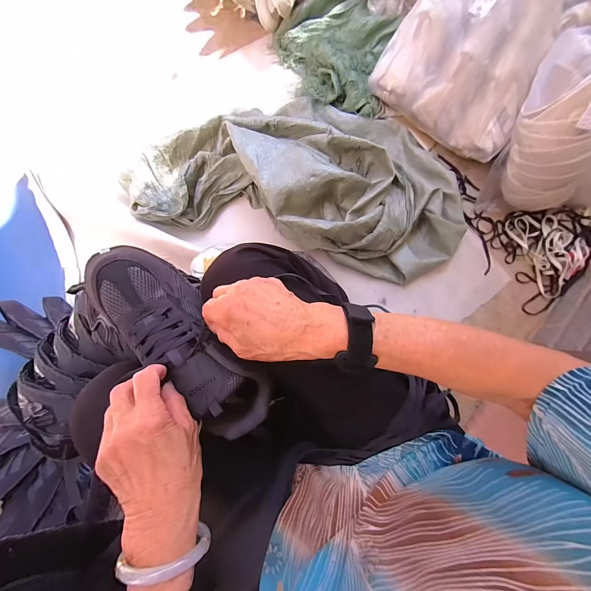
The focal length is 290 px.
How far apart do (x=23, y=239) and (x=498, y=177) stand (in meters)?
1.270

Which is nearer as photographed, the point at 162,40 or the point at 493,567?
the point at 493,567

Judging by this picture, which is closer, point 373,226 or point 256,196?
point 373,226

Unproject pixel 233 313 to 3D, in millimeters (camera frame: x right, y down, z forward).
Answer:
(-53, 16, 245)

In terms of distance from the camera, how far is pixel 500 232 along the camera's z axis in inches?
32.08

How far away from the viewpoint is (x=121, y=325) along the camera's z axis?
30.0 cm

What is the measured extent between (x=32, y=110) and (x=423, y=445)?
3.726 ft

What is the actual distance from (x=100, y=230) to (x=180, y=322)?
671mm

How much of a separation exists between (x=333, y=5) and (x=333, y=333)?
44.15 inches

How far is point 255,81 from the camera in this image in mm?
887

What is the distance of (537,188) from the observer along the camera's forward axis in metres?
0.709

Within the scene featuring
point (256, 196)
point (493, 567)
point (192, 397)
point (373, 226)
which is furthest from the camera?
point (256, 196)

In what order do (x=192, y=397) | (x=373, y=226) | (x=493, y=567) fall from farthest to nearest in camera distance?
(x=373, y=226), (x=192, y=397), (x=493, y=567)

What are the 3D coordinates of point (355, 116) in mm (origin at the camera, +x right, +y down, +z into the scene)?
(168, -499, 796)

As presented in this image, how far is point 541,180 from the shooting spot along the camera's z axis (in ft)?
2.233

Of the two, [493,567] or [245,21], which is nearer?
[493,567]

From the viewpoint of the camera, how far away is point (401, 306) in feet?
2.511

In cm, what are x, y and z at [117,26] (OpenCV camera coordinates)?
(-57.5, -87.0, 92.4)

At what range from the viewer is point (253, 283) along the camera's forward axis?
0.872 ft

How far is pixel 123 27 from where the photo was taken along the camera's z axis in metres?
0.921

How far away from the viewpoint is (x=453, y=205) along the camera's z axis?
77.4 centimetres

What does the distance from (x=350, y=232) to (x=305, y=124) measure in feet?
1.034

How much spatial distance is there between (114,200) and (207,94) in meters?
0.429
